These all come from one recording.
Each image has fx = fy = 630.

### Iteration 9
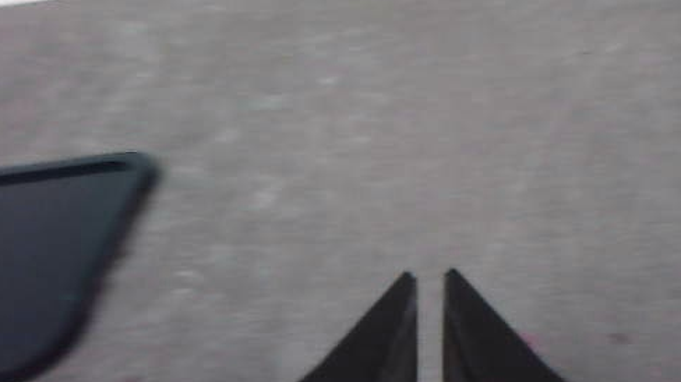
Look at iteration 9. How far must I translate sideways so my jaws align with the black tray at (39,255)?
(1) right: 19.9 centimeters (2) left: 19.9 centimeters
(2) left: 19.9 centimeters

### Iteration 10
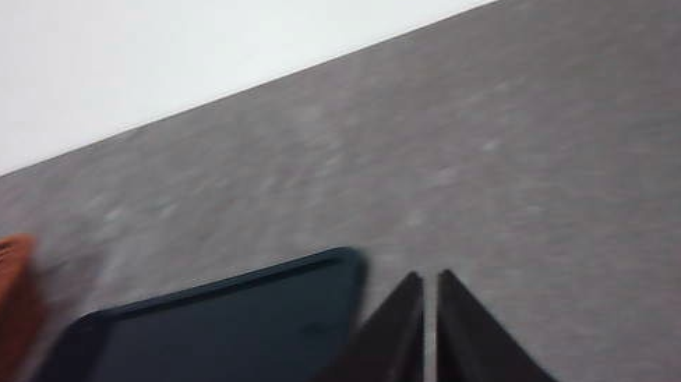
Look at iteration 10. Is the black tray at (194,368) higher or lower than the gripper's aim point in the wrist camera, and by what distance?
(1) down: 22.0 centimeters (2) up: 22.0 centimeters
(1) down: 22.0 centimeters
